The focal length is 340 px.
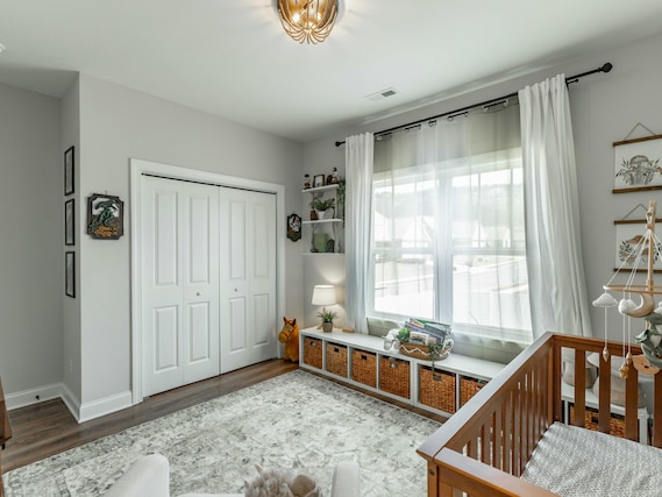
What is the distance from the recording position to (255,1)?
74.5 inches

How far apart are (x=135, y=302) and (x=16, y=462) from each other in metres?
1.22

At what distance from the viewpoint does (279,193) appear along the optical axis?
13.7 ft

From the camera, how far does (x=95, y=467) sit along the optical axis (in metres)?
2.09

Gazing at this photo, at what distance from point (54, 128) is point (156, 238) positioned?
4.44ft

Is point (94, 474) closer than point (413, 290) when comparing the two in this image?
Yes

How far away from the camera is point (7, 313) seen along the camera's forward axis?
2.91 meters

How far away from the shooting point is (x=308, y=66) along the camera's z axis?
257cm

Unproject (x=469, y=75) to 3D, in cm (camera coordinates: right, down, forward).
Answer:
(109, -136, 268)

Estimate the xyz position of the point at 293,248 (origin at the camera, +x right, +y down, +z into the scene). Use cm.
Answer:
(-47, 0, 435)

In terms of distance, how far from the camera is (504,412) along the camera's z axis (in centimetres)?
139

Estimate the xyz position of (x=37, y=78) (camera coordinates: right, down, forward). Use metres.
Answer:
(-2.36, -1.37, 2.78)

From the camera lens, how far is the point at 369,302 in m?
3.60

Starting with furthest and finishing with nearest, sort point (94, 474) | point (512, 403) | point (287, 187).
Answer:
point (287, 187)
point (94, 474)
point (512, 403)

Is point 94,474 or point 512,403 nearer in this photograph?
point 512,403

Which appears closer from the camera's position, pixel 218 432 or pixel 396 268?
pixel 218 432

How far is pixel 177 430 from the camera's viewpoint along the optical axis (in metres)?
2.52

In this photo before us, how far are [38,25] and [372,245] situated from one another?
9.66 feet

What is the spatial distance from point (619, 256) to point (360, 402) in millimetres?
2217

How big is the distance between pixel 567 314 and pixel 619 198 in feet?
2.78

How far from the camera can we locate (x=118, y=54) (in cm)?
241

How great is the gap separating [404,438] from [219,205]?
274 centimetres

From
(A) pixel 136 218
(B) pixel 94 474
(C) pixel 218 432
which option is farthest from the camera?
(A) pixel 136 218
